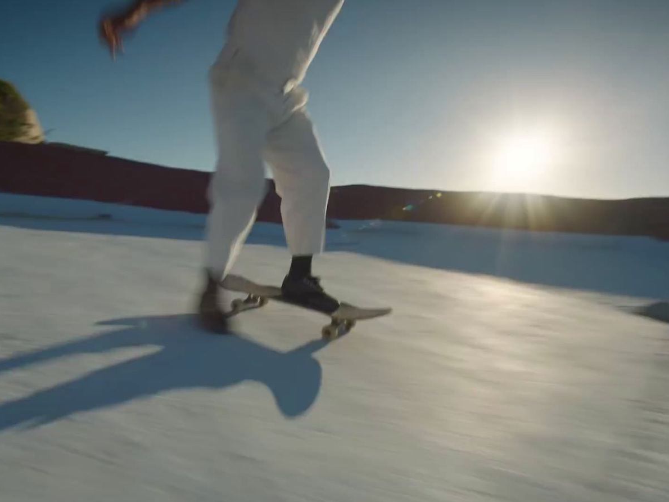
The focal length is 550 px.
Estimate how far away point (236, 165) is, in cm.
203.7
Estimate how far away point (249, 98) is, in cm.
205.4
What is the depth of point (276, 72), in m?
2.08
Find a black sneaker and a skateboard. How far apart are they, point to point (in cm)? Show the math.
Black sneaker: pixel (308, 294), depth ≈ 224.5 cm
Skateboard: pixel (274, 294), depth ≈ 235.0 cm
Difference across the image ≈ 15.2 cm
Depth difference = 235.0 - 224.5 = 10.5 cm
Distance = √(difference across the image² + depth difference²) = √(15.2² + 10.5²) = 18.5 cm
